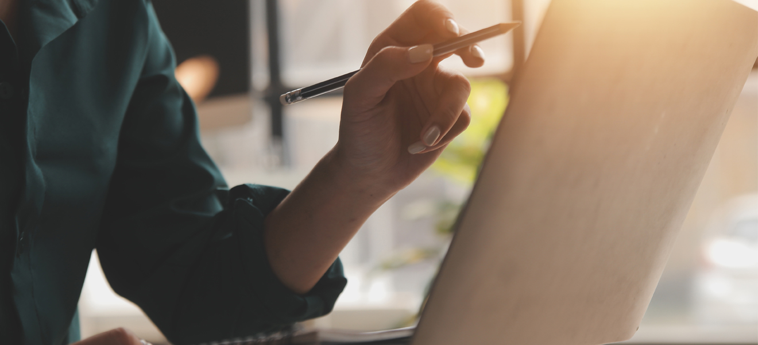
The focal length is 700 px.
1. What's the spatial distance between the shirt cuff @ (259, 264) and the pencil @ (438, 52)?
25.0 cm
2. What distance is the shirt cuff @ (259, 264) from the camera at?
About 57.8 cm.
3. Report the longest visible dimension of the pencil @ (438, 52).
It measures roughly 16.6 cm.
